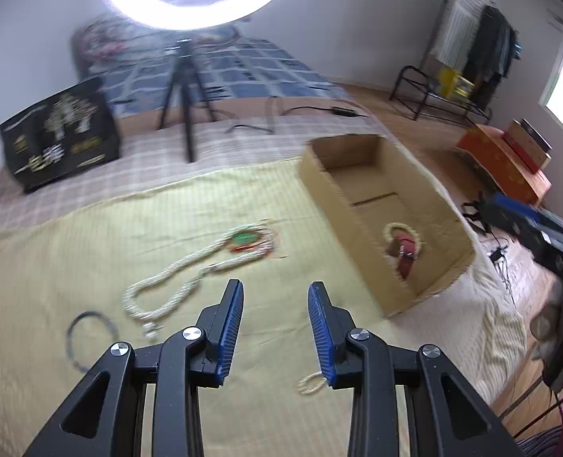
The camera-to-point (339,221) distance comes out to 294mm.
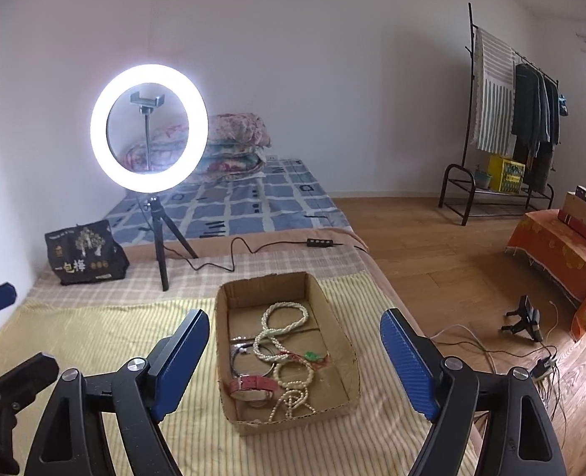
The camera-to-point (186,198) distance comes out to 1057mm.
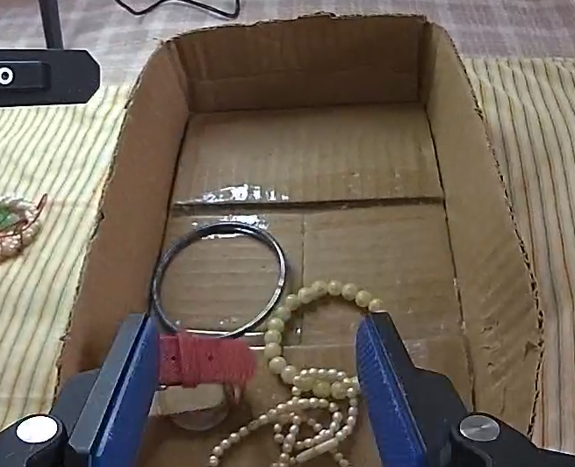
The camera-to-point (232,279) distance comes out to 274mm.
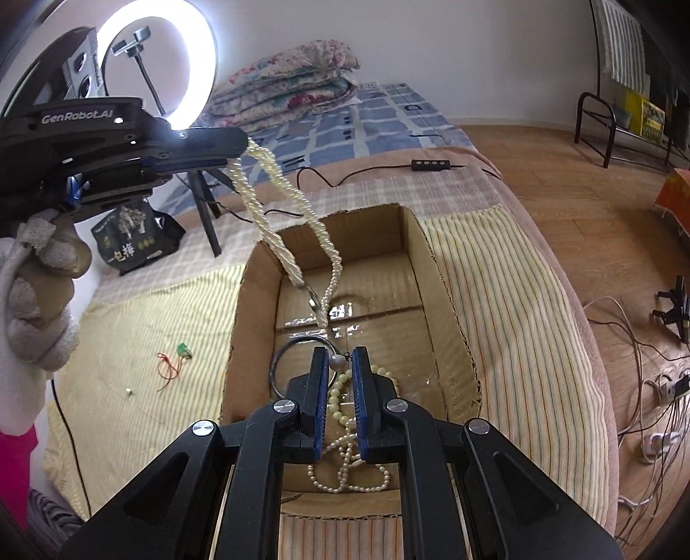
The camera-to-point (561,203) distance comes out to 715mm.
